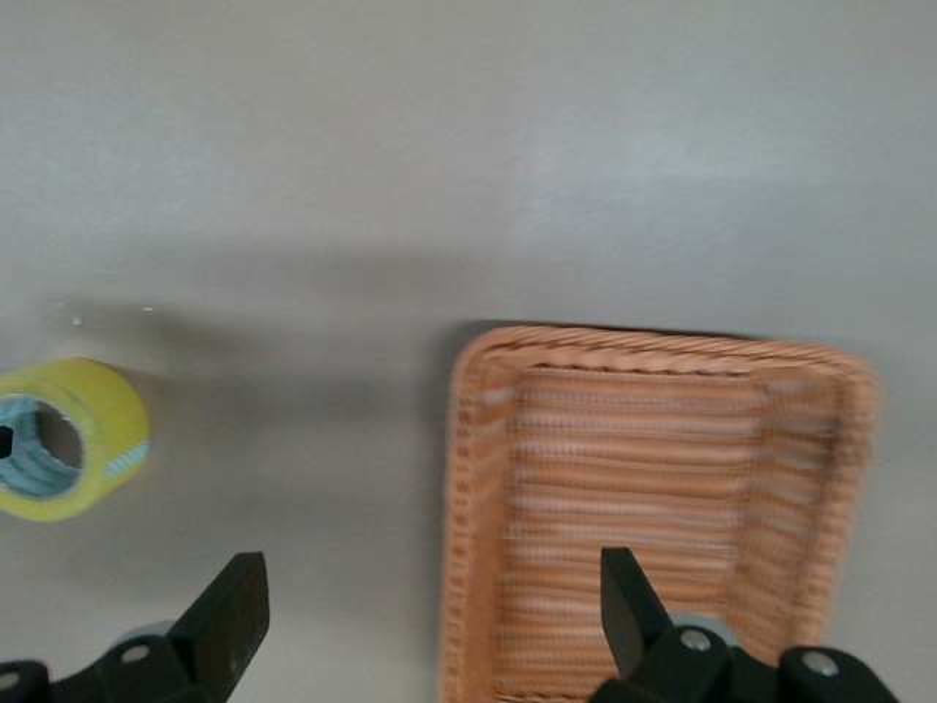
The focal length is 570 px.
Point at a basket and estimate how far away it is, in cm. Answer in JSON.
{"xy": [659, 500], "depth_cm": 40.2}
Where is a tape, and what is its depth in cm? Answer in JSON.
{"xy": [66, 441], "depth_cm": 41.9}
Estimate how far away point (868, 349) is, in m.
0.372
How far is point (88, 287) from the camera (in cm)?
39.4
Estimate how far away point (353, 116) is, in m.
0.358
